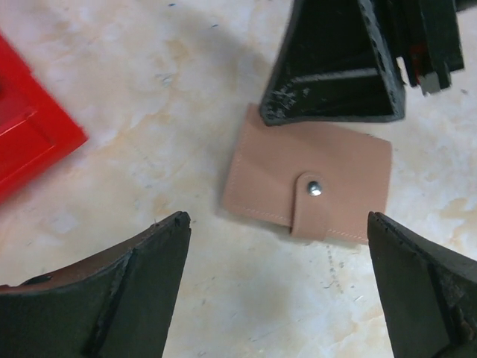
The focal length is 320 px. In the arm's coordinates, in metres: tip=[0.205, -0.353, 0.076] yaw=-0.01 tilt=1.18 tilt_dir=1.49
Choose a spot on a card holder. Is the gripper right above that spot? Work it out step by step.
Card holder: pixel (310, 173)
Going straight down, the gripper lands at: (260, 237)
Error right in the picture: about 0.029 m
Error up in the picture: about 0.039 m
Picture right, in the arm's axes = (cos(yaw), sin(yaw)) = (cos(-0.01), sin(-0.01)) = (1.000, -0.010)
Picture up, in the arm's axes = (-sin(yaw), cos(yaw)) = (0.010, 1.000)
Move = error right * picture right + error up * picture up = 0.029 * (1.000, -0.010) + 0.039 * (0.010, 1.000) = (0.029, 0.039) m
New position = tip + move = (0.205, -0.353) + (0.029, 0.039) = (0.234, -0.314) m
Distance to move = sqrt(0.029^2 + 0.039^2) = 0.049 m
Lined up (within 0.02 m)? 0.049 >= 0.02, so no
